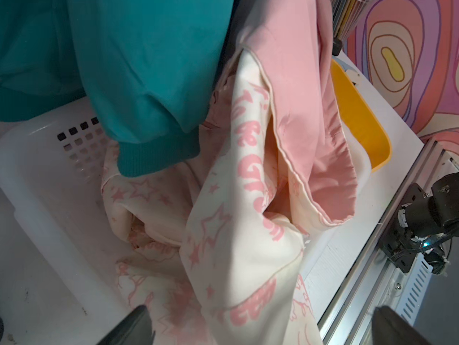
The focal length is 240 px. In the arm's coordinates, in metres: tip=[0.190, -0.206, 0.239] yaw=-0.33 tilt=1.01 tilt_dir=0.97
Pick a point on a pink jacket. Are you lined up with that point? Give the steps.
Pink jacket: pixel (248, 231)
Going straight down, the gripper lands at: (249, 319)
Gap right in the image ≈ -0.007 m
Gap up in the image ≈ 0.032 m
Image right, in the arm's axes = (cos(yaw), sin(yaw)) = (cos(-0.33), sin(-0.33)) = (0.946, -0.324)
Image up, in the arm's axes = (-sin(yaw), cos(yaw)) = (0.324, 0.946)
Move = gap right × image right + gap up × image up = -0.007 × (0.946, -0.324) + 0.032 × (0.324, 0.946) = (0.004, 0.033) m
Target = tip + move = (0.190, -0.206) + (0.004, 0.033) = (0.194, -0.173) m
Length of the move = √(0.004² + 0.033²) = 0.033 m
Lined up (within 0.02 m)? 0.033 ≥ 0.02, so no
